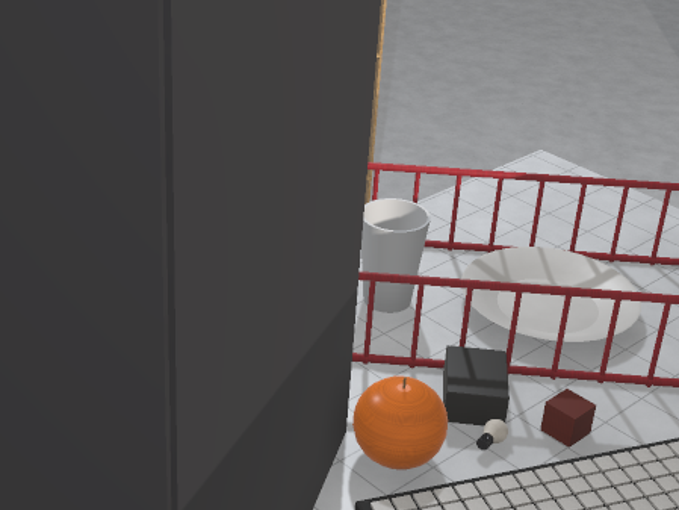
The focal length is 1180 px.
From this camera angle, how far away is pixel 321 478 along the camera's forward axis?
100.6 centimetres

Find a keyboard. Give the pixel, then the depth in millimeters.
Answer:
(554, 504), 995 millimeters

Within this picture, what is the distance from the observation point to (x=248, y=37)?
584 mm

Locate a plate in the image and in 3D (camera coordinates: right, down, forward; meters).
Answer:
(543, 307), at (0.218, 0.057, 1.281)

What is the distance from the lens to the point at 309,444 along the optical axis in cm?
92.6

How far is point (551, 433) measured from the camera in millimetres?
1098

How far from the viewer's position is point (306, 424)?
2.953 feet

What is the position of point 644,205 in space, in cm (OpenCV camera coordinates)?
(38.2, -6.2, 151.1)

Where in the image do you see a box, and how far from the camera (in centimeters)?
(475, 385), 110.1 centimeters

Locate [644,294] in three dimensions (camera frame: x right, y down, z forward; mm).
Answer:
(284, 37, 1124)

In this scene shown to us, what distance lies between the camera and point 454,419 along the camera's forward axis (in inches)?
43.47

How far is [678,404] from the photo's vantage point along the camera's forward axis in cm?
115.4

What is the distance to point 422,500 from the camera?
98.8 cm
